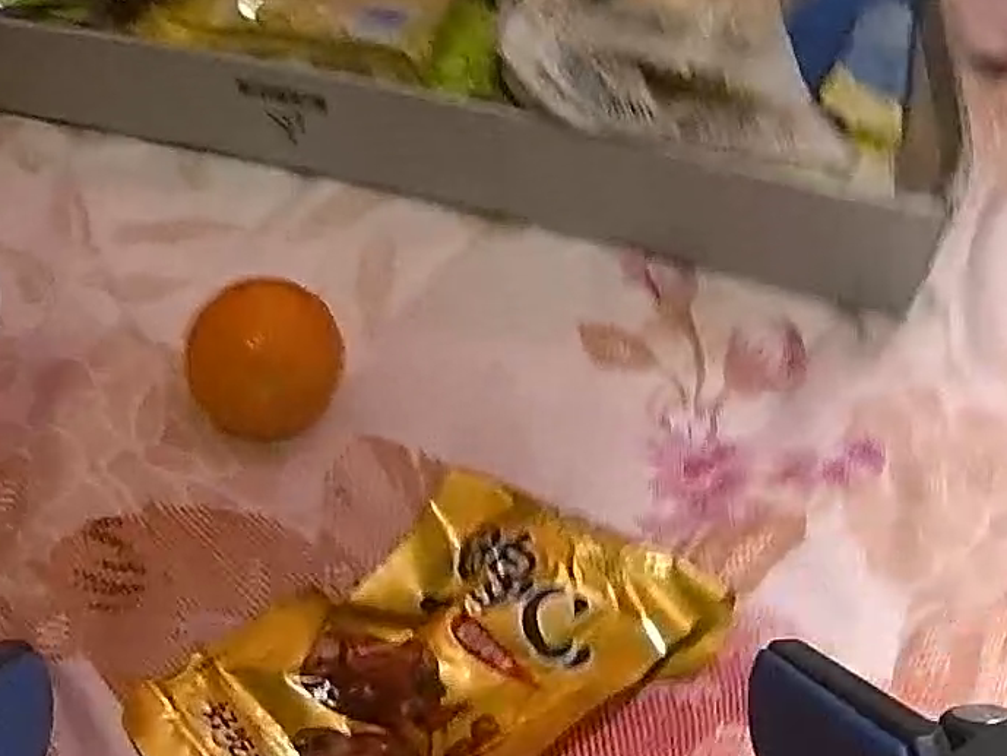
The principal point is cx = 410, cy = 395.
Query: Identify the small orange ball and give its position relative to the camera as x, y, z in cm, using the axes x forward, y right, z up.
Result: (22.6, -2.9, 0.9)
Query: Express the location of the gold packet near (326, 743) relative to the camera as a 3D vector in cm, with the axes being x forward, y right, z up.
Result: (19.5, -1.3, -6.5)
